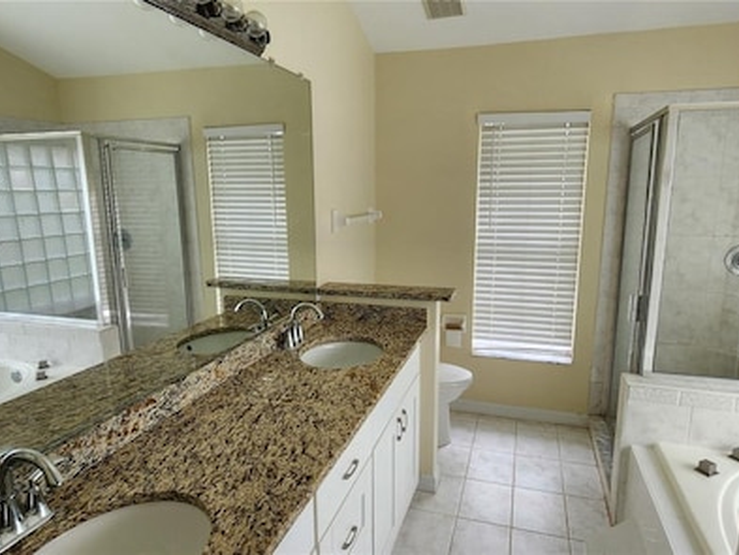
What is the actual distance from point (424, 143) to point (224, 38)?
66.5 inches

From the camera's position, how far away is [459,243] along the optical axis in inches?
124

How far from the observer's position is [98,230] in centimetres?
115

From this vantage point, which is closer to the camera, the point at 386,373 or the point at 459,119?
the point at 386,373

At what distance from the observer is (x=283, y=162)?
82.3 inches

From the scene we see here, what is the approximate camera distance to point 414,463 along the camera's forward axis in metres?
2.26

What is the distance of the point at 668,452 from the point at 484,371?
4.47ft

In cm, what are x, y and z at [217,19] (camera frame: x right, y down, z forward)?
(-49, -82, 154)

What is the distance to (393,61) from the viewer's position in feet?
9.96

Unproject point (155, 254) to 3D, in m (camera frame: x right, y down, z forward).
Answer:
(-0.61, -0.06, 1.39)

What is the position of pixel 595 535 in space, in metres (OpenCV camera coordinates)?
(0.98, 1.11, 2.06)

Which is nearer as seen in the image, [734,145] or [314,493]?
[314,493]

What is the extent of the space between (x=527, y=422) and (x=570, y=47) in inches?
91.8

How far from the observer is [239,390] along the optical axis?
1.58 metres

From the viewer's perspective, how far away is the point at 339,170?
2.60m

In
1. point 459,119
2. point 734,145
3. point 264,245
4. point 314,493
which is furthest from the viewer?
point 459,119

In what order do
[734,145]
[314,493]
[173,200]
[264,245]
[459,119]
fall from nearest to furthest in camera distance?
1. [314,493]
2. [173,200]
3. [264,245]
4. [734,145]
5. [459,119]

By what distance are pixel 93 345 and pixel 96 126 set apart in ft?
1.72

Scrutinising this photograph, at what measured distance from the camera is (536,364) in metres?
3.14

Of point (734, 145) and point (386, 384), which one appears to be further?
point (734, 145)

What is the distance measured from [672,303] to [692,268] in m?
0.22

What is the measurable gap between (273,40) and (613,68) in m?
1.92

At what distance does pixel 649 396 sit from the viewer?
213cm
